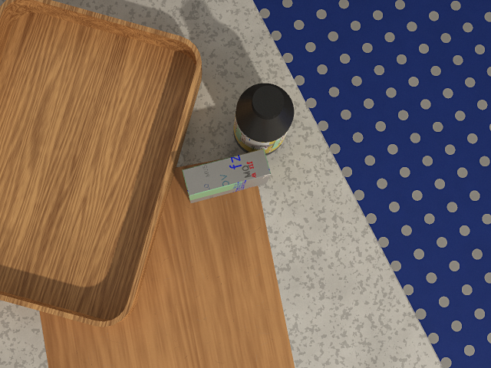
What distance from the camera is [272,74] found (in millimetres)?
843

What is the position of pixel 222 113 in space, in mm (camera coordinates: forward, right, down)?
(835, -25, -79)

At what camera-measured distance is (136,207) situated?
0.81 metres

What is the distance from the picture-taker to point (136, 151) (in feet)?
2.69

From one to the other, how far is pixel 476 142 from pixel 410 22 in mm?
284

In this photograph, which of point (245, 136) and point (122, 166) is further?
point (122, 166)

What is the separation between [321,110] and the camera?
4.966 ft

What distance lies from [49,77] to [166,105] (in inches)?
5.27

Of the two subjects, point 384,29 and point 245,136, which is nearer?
point 245,136

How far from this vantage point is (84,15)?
0.80m

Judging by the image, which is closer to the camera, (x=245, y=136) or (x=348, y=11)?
(x=245, y=136)

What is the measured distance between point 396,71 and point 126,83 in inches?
32.97

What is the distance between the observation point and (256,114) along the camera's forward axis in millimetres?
706

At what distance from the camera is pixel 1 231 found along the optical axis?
2.634 feet

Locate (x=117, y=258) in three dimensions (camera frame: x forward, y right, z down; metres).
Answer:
(0.804, -0.138, 0.081)

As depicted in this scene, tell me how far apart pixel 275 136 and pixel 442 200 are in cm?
85.3

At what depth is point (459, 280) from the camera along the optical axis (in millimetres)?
1480
